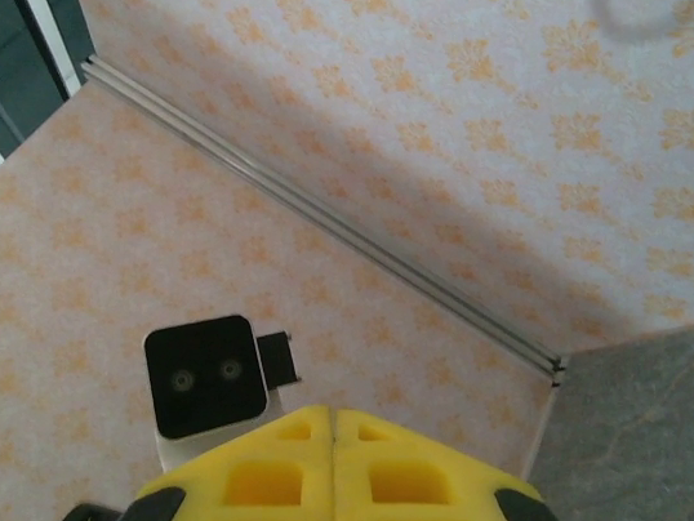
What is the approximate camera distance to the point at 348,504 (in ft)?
0.202

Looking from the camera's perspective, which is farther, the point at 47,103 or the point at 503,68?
the point at 47,103

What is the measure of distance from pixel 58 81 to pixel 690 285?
2856 mm

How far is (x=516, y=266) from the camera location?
0.728 metres

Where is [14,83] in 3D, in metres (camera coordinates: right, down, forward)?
(-1.822, -0.972, 2.677)

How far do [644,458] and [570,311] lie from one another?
0.759 ft

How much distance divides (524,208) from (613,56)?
0.766ft

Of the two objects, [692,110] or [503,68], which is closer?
[692,110]

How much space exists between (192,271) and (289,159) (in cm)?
23.6

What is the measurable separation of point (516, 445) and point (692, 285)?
40.7 centimetres

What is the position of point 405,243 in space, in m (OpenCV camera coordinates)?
(0.096, -0.029, 0.836)

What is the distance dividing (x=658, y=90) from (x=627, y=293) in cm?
31.7

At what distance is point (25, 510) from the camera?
65.8 centimetres

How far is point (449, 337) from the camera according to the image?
0.875m

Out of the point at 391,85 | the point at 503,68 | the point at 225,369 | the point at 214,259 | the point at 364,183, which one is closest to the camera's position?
the point at 225,369

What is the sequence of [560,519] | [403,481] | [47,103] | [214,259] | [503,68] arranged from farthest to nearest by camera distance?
[47,103] → [214,259] → [560,519] → [503,68] → [403,481]

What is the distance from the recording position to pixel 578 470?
0.654 metres

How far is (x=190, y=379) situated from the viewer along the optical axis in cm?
18.8

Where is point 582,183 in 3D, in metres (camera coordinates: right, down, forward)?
(0.250, -0.082, 0.534)

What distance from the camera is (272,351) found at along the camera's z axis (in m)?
0.213

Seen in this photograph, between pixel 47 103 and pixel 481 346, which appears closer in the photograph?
pixel 481 346

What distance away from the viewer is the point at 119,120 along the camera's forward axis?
2.757ft

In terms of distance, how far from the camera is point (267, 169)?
855 millimetres
